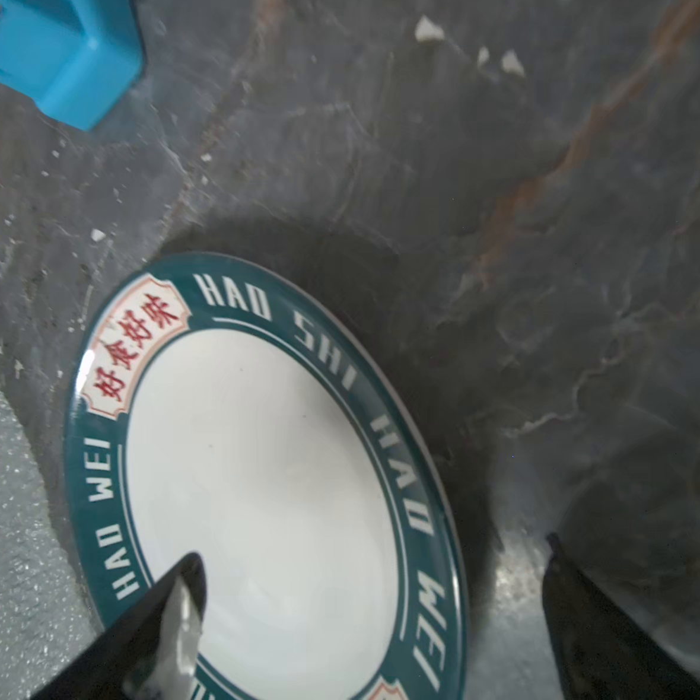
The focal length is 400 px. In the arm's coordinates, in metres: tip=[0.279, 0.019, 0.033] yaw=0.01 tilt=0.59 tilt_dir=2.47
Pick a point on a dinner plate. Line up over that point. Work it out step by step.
Dinner plate: at (257, 468)
Where the gripper would land: (409, 543)
Offset right in the picture ≈ -0.063 m
Offset up in the picture ≈ 0.005 m
Picture right, in the arm's axes = (cos(yaw), sin(yaw)) = (cos(0.01), sin(0.01)) = (1.000, 0.010)
Picture up, in the arm's axes = (-sin(yaw), cos(yaw)) = (-0.010, 1.000)
Move = offset right · picture right + offset up · picture up = -0.063 · (1.000, 0.010) + 0.005 · (-0.010, 1.000) = (-0.063, 0.004) m
Target = tip + move = (0.279, 0.019) + (-0.063, 0.004) = (0.216, 0.023) m
Length of the move = √((-0.063)² + 0.004²) = 0.063 m
Lined up before the move (within 0.02 m)? 0.063 ≥ 0.02, so no
